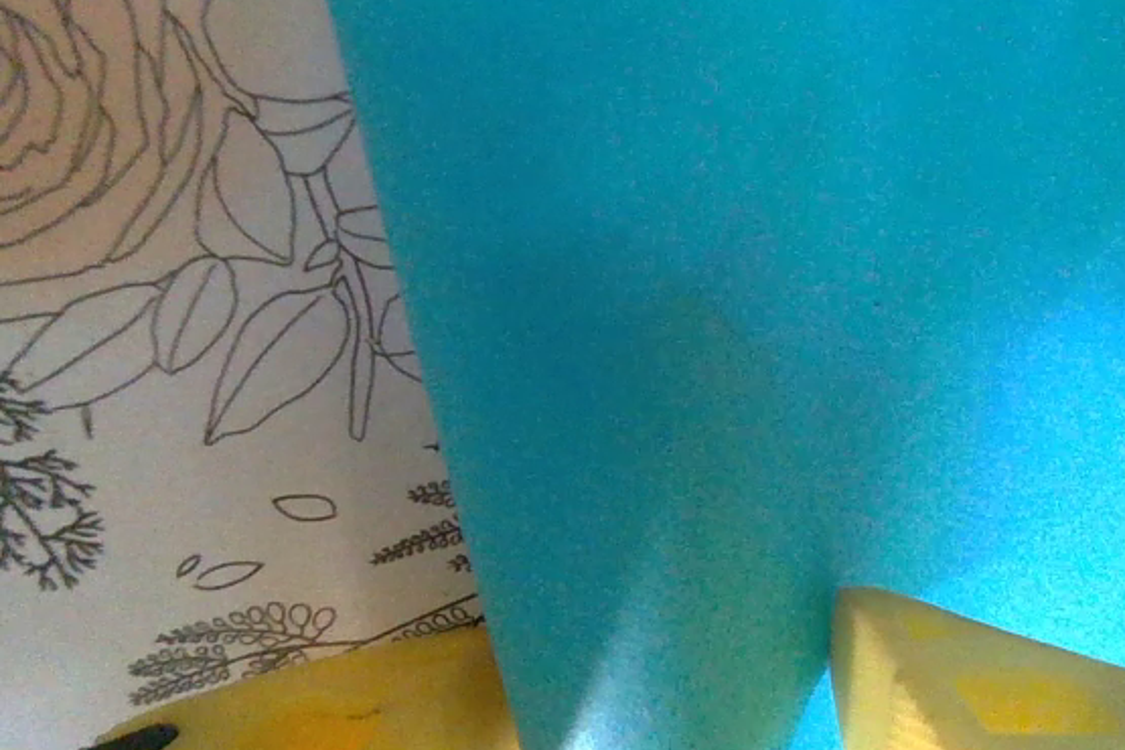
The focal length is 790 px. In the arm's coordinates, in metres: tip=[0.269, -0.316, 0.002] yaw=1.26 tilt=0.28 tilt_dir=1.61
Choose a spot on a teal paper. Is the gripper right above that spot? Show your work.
Teal paper: pixel (803, 179)
Where the gripper would land: (670, 632)
Offset right in the image ≈ 0.013 m
Offset up in the image ≈ 0.054 m
Image right, in the arm's axes = (cos(yaw), sin(yaw)) = (cos(1.26), sin(1.26)) = (0.306, 0.952)
Image up, in the arm's axes = (-sin(yaw), cos(yaw)) = (-0.952, 0.306)
Move = offset right × image right + offset up × image up = 0.013 × (0.306, 0.952) + 0.054 × (-0.952, 0.306) = (-0.047, 0.029) m
New position = tip + move = (0.269, -0.316) + (-0.047, 0.029) = (0.222, -0.287) m
Length of the move = √((-0.047)² + 0.029²) = 0.055 m
Lined up (within 0.02 m)? 0.055 ≥ 0.02, so no
